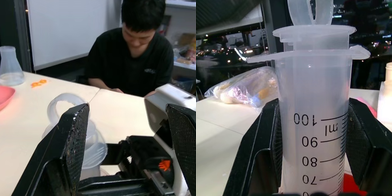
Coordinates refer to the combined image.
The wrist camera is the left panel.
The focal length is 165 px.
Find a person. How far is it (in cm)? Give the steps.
Position in the image: (142, 50)
Edges: (92, 46), (171, 46)
Size in pixels = 171 - 92 = 79 px
Real size ≈ 43.0 cm
Distance from the camera = focal length * real size / size in pixels = 165 * 43.0 / 79 = 89.8 cm
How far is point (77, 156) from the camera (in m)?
0.076
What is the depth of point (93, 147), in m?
0.178
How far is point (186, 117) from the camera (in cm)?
8.0
